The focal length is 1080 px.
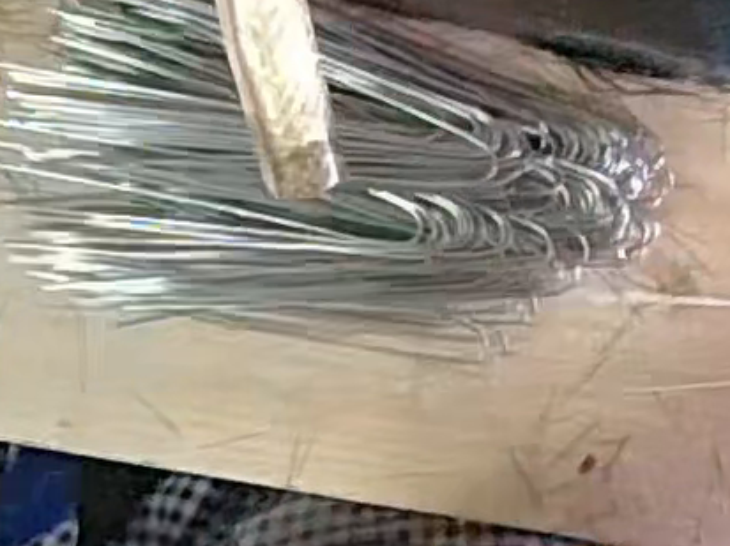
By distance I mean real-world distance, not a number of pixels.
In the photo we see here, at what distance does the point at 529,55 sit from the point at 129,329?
16.0 centimetres

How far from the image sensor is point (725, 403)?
0.367 meters

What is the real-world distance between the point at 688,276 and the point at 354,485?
0.133 m

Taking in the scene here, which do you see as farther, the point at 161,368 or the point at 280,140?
the point at 161,368

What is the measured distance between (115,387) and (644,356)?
0.175m

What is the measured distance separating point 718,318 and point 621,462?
59 millimetres

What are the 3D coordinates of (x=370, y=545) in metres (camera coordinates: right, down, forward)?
(0.002, 0.091, 0.373)

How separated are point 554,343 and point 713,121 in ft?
0.312

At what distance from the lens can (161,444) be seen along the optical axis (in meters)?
0.361

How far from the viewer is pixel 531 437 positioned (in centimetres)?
36.5

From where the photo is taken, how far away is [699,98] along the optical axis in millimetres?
362

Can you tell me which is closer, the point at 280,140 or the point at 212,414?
the point at 280,140

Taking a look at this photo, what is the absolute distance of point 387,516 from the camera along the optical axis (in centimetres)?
37.6

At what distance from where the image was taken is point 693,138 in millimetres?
366

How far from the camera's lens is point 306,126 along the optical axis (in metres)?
0.235

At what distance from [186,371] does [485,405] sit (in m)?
0.098

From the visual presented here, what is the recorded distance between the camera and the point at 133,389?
36.0cm

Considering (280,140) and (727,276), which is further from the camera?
(727,276)

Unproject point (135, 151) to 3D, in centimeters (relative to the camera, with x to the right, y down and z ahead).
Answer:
(-6.9, -3.7, 33.5)

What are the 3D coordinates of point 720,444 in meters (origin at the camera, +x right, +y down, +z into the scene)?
(0.122, 0.059, 0.368)

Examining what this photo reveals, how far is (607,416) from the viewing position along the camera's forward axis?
14.39 inches
